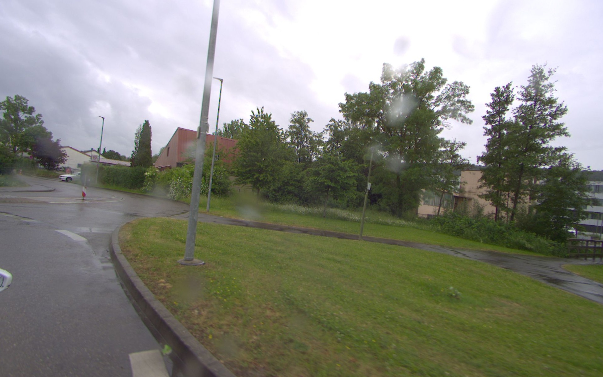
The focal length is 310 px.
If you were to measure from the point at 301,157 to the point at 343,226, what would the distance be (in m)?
28.9

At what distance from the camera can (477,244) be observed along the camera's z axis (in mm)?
19835

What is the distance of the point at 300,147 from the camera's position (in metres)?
50.9

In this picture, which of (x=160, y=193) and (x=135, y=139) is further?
(x=135, y=139)

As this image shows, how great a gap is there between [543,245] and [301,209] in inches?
652

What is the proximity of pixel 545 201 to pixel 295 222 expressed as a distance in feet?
75.6

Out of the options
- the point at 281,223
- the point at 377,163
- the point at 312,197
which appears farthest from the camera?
the point at 312,197

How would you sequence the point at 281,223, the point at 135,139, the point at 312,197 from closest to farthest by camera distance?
the point at 281,223 → the point at 312,197 → the point at 135,139

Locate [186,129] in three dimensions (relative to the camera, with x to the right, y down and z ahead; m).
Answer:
(-14.40, -8.00, 38.35)

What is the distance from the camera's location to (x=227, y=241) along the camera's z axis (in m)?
8.72

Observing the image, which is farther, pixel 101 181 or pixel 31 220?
pixel 101 181

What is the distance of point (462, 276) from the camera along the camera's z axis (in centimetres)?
819

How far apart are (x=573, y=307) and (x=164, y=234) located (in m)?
9.43

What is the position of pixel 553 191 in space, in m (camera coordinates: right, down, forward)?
(21.49, -0.43, 26.56)

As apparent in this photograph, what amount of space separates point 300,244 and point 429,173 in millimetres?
20232

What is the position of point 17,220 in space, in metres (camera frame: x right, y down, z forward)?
(-7.65, 0.61, 8.31)

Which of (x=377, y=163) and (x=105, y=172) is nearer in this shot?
(x=377, y=163)

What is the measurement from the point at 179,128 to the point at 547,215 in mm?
38614

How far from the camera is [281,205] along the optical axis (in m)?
29.9

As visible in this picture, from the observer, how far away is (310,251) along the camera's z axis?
8848 mm

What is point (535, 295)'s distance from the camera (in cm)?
698

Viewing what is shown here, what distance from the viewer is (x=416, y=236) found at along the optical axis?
777 inches

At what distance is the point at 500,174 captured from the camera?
898 inches
